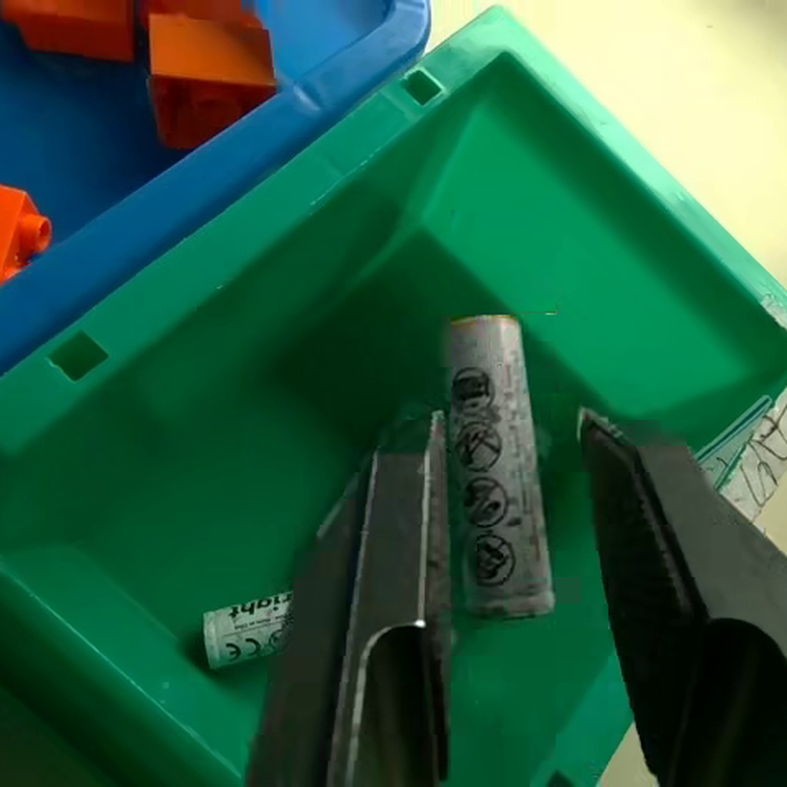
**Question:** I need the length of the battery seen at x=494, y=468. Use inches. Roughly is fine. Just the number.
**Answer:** 2

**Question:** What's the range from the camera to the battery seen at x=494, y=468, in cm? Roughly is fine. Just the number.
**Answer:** 13

